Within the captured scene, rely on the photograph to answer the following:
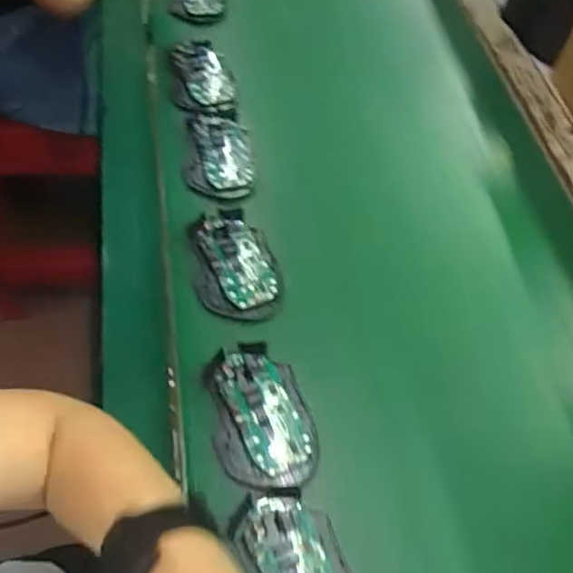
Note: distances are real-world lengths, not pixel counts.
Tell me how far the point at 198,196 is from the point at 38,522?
1.131 ft

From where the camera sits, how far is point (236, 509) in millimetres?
440

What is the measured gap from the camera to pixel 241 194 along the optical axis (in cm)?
62.4

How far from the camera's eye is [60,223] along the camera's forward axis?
3.967 ft

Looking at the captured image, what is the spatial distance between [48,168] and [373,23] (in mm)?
686

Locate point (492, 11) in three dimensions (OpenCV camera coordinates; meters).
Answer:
(0.279, -0.373, 0.839)

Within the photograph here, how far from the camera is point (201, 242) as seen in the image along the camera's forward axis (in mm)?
570

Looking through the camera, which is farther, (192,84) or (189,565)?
(192,84)

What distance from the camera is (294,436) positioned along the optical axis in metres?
0.472

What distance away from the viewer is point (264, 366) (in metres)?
0.501

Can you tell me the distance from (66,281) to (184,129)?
68.4 cm

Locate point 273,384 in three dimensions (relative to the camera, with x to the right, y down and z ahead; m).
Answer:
(-0.010, 0.078, 0.492)

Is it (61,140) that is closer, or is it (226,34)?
(226,34)

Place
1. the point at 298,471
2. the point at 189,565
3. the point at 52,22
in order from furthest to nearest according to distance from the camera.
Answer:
the point at 52,22
the point at 298,471
the point at 189,565

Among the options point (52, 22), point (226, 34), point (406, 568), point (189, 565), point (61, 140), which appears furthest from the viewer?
point (61, 140)

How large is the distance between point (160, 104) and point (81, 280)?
2.065 ft

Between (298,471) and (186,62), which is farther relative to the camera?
(186,62)

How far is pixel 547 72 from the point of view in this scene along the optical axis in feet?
2.490

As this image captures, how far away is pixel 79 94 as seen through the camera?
3.649 ft

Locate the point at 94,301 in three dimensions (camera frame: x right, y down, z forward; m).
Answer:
(-0.393, 0.031, 1.282)

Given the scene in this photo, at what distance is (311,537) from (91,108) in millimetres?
931

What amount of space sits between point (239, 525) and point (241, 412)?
84 mm

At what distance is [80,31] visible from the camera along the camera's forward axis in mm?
1031
